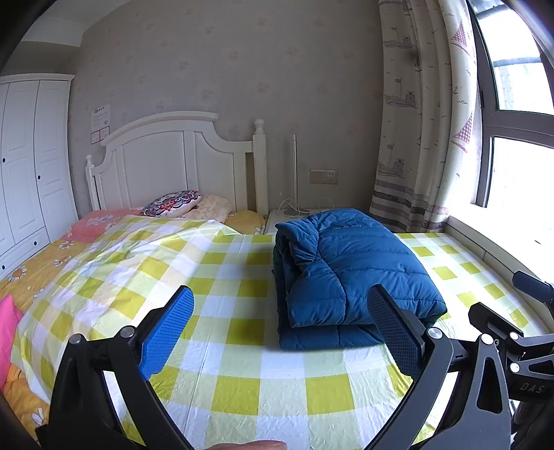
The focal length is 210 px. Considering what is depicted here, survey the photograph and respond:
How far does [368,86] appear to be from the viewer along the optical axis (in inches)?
40.02

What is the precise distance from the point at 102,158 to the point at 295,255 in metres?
1.773

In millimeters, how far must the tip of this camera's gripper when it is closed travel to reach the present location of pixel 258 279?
313

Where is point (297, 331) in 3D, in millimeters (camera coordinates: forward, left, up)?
(257, -25, -133)

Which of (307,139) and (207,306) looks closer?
(207,306)

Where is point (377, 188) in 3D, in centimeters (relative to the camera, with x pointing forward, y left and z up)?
(101.9, -51.5, 21.2)

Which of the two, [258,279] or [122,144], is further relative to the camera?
[122,144]

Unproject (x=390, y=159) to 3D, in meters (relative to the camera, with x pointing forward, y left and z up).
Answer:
(0.924, -0.558, 0.346)

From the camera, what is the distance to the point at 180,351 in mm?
257

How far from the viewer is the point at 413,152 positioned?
0.819m

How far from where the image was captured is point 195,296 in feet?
1.245

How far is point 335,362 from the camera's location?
0.803 ft

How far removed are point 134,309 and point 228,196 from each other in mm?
1053

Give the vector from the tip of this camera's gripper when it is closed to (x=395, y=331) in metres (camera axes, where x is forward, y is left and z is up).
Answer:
(-0.057, -0.050, -0.009)

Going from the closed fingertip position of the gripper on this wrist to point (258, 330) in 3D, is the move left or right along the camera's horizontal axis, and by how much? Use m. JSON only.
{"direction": "left", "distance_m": 0.032}

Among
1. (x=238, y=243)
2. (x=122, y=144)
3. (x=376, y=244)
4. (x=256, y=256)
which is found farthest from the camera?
(x=122, y=144)

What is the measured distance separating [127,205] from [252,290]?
57.81 inches

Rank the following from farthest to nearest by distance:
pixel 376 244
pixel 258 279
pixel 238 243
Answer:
pixel 238 243 → pixel 258 279 → pixel 376 244

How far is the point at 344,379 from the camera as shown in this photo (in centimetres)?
21.6

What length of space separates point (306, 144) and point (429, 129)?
2.351 ft

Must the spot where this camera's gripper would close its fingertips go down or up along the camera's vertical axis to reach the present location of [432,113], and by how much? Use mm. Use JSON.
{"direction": "up", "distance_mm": 496}

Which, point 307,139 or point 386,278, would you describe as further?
point 307,139

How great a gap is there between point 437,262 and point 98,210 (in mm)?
2145

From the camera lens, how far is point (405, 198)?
2.995ft

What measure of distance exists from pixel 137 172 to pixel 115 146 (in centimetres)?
31.2

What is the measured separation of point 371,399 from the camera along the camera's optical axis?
18.1cm

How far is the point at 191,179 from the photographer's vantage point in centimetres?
125.3
